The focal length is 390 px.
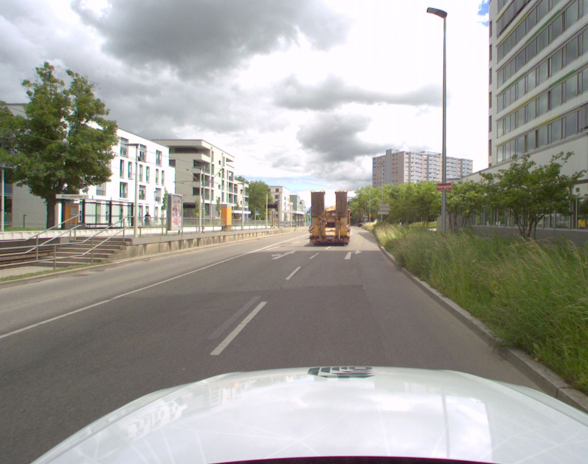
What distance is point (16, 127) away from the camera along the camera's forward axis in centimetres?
3120

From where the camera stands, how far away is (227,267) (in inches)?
552

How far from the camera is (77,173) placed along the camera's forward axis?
31904 millimetres

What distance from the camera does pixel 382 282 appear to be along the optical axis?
389 inches

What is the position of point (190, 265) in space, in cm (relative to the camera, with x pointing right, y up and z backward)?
(-363, -119, -1473)

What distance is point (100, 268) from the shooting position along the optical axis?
14.2 meters

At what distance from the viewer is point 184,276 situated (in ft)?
38.6

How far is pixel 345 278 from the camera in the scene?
10740mm

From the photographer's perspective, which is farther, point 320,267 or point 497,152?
point 497,152

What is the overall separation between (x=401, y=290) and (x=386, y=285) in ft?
3.03

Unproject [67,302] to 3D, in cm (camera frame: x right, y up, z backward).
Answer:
(-445, -137, -846)

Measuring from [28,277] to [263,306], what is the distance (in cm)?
775

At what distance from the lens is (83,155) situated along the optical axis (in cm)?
3216

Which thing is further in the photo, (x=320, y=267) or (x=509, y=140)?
(x=509, y=140)

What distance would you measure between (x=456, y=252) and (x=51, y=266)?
1366 centimetres

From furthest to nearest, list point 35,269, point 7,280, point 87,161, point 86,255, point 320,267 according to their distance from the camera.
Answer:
point 87,161, point 86,255, point 35,269, point 320,267, point 7,280

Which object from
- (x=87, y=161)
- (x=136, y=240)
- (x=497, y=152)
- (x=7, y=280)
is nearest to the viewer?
(x=7, y=280)

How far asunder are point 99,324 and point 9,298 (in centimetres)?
398

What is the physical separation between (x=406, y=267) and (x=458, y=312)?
5.66m

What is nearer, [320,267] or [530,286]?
[530,286]

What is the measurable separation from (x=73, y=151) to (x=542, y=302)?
35218 mm

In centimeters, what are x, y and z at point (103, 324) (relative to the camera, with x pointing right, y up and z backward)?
(-289, -139, -647)

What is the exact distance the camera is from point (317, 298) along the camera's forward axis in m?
7.89
